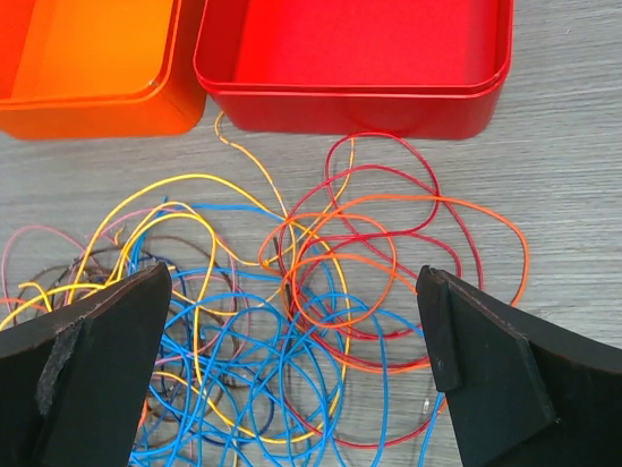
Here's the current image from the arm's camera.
Comparing how far the spot at pixel (616, 33) and the spot at pixel (499, 383) are from the camera, the nearer is the spot at pixel (499, 383).
From where the picture was taken, the spot at pixel (143, 457) is about 27.7 cm away.
The distance from the spot at pixel (512, 93) to the spot at pixel (616, 33) is 7.3 cm.
Of the pair the spot at pixel (512, 93) and the spot at pixel (544, 350), the one farther out is the spot at pixel (512, 93).
From where the picture was taken, the spot at pixel (501, 8) is about 27.4 cm away.
The Euclidean distance from the spot at pixel (143, 457) to the spot at pixel (501, 8) measures 36.0 cm.
The actual distance between the spot at pixel (544, 350) and the spot at pixel (578, 87) is close to 25.7 cm.
